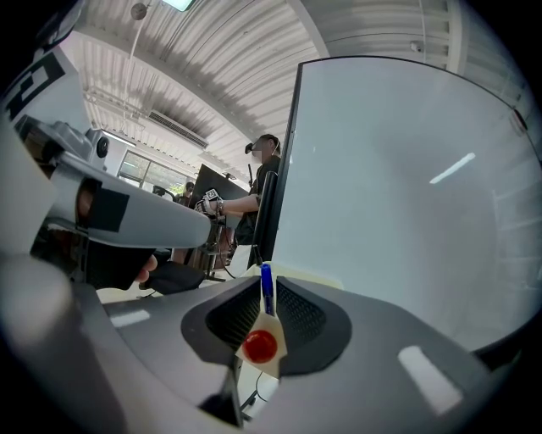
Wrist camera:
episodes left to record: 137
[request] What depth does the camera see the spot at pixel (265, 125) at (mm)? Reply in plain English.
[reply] Maybe 2054 millimetres.
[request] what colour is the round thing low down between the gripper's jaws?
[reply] it's red.
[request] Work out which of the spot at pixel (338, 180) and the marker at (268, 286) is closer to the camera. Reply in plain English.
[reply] The marker at (268, 286) is the nearer one.
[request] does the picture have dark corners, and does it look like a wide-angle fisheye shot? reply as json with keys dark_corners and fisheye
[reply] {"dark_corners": true, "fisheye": true}
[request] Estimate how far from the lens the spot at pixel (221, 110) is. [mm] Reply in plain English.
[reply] It's 1666 millimetres away.
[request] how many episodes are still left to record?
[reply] 137 episodes
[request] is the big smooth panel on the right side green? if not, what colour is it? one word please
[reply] white
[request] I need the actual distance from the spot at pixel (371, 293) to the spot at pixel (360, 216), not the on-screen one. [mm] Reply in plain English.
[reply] My estimate is 120 millimetres.
